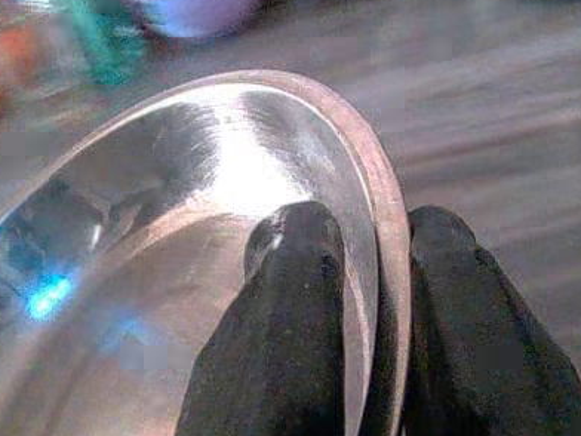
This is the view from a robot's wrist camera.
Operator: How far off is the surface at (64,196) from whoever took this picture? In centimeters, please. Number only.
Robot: 18
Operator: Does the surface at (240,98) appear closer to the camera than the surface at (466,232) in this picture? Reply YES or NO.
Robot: NO
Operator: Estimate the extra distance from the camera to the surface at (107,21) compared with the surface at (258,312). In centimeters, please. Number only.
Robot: 46
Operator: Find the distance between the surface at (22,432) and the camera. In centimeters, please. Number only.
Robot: 16
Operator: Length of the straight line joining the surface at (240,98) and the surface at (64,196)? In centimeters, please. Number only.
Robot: 7
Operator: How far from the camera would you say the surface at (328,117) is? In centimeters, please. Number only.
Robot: 12
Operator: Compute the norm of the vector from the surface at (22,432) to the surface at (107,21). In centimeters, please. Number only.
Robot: 44
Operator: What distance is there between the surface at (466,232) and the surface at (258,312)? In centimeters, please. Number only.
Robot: 4
